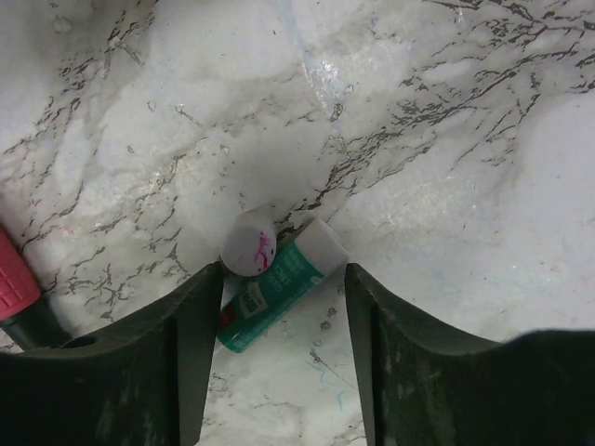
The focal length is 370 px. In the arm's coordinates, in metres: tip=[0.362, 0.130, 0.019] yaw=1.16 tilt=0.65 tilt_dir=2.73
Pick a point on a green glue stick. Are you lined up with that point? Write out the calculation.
Green glue stick: pixel (300, 267)
Spot straight below the gripper: (286, 273)
Gap right in the image ≈ 0.007 m
Gap up in the image ≈ 0.007 m
Image right, in the arm's axes = (cos(yaw), sin(yaw)) = (cos(1.16), sin(1.16)) = (0.399, 0.917)
Image up, in the arm's axes = (-sin(yaw), cos(yaw)) = (-0.917, 0.399)
Move = gap right × image right + gap up × image up = 0.007 × (0.399, 0.917) + 0.007 × (-0.917, 0.399) = (-0.004, 0.009) m
Goal = tip + move = (0.362, 0.130) + (-0.004, 0.009) = (0.358, 0.139) m
Distance to move = √((-0.004)² + 0.009²) = 0.010 m
Lined up (within 0.02 m)? 0.010 < 0.02, so yes
